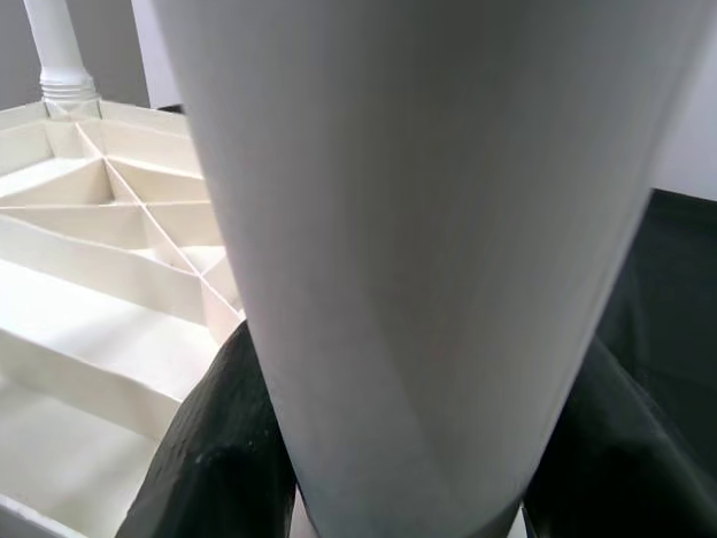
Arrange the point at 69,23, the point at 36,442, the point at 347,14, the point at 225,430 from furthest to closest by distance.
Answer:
the point at 69,23, the point at 36,442, the point at 225,430, the point at 347,14

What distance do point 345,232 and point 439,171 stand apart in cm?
1.1

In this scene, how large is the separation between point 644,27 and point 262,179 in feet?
0.123

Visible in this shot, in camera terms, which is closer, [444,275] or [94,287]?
[444,275]

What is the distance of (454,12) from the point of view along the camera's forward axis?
37 millimetres

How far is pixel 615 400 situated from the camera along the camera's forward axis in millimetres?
60

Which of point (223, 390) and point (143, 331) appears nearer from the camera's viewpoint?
point (223, 390)

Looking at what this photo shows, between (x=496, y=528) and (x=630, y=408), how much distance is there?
0.024 meters

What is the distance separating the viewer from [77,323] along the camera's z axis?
8.59 inches

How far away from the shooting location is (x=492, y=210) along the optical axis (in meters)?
0.046

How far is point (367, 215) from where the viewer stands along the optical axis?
0.046 meters

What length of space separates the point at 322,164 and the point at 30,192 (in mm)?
283

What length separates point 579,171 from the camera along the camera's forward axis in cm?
4.6

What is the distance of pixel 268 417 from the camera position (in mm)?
61

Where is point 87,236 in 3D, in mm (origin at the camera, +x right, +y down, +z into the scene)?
(-147, -18, 251)

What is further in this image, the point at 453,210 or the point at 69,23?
the point at 69,23

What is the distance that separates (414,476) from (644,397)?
0.109 ft

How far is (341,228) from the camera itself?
48mm

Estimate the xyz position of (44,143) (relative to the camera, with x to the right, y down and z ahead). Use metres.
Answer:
(-0.250, -0.100, 0.365)

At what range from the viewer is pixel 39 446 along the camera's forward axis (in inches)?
6.99

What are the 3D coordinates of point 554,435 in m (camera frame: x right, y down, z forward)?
(0.025, 0.022, 0.060)

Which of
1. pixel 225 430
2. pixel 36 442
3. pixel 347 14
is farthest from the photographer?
pixel 36 442
